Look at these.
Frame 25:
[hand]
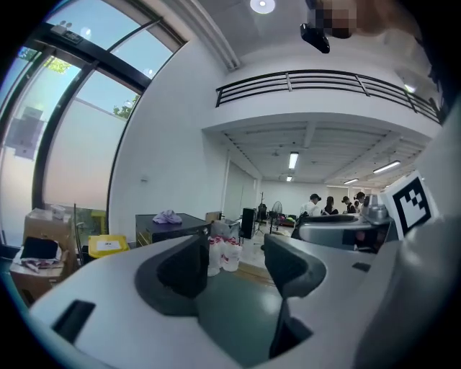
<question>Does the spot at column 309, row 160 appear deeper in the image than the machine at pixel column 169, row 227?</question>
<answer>yes</answer>
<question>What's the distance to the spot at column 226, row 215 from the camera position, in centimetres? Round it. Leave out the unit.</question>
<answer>341</answer>
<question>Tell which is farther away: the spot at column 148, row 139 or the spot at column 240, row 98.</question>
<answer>spot at column 240, row 98</answer>
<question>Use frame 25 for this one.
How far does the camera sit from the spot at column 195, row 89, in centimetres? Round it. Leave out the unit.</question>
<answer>165</answer>
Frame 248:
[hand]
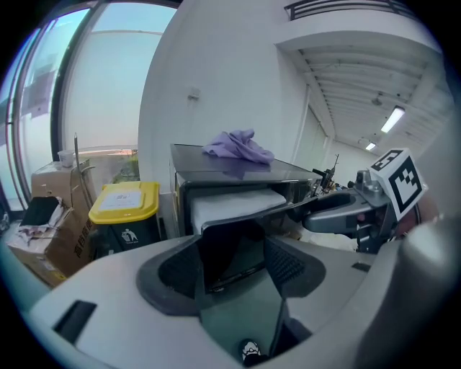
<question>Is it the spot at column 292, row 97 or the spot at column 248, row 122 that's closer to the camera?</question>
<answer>spot at column 248, row 122</answer>
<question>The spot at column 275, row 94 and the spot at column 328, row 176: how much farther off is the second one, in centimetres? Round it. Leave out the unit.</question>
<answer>190</answer>
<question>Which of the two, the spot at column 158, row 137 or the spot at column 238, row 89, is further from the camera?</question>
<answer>spot at column 238, row 89</answer>
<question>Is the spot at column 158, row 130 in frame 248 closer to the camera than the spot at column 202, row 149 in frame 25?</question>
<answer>yes</answer>
